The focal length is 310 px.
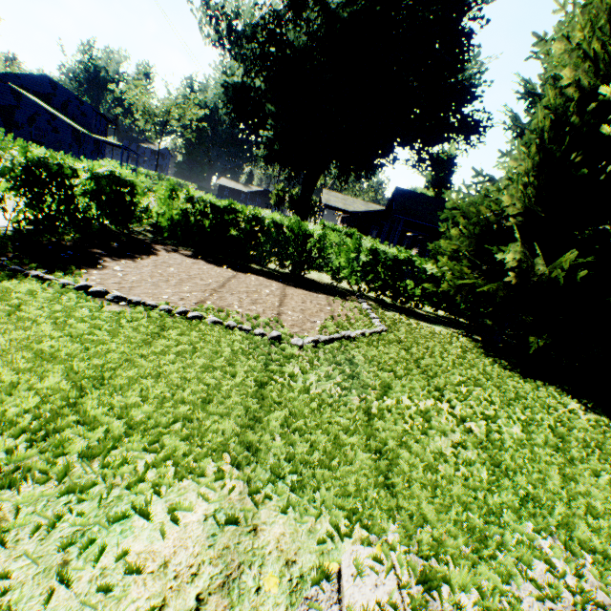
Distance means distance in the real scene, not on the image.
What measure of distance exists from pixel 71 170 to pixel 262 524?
7.88 metres

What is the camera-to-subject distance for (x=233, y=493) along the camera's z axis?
7.20ft

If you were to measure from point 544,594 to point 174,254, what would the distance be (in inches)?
361

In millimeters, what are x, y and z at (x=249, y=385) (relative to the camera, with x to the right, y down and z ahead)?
(-641, 915, 3506)

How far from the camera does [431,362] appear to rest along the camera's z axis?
5.83m

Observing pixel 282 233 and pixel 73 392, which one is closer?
pixel 73 392

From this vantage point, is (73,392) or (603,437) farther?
(603,437)

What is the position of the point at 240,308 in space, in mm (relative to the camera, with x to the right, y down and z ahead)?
(-1267, 65, 5918)

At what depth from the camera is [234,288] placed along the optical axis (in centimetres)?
711

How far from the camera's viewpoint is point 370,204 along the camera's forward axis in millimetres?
45875

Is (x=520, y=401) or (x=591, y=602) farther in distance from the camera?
(x=520, y=401)

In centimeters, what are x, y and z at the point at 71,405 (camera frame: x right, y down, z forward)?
(-187, 80, 244)

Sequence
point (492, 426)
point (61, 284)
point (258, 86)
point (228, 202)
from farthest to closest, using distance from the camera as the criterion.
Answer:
point (258, 86)
point (228, 202)
point (61, 284)
point (492, 426)

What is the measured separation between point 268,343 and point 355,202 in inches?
1719

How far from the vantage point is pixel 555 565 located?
90.7 inches

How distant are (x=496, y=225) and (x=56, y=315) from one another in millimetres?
9941

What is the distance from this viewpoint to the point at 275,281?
29.7 ft

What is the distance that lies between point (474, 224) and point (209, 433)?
8.38 metres

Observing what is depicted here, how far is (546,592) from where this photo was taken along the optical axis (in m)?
2.09

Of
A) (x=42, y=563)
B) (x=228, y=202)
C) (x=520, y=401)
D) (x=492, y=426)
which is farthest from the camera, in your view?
(x=228, y=202)

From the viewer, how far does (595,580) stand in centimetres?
233

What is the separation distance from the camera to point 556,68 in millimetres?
6570

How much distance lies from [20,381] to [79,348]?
68 centimetres
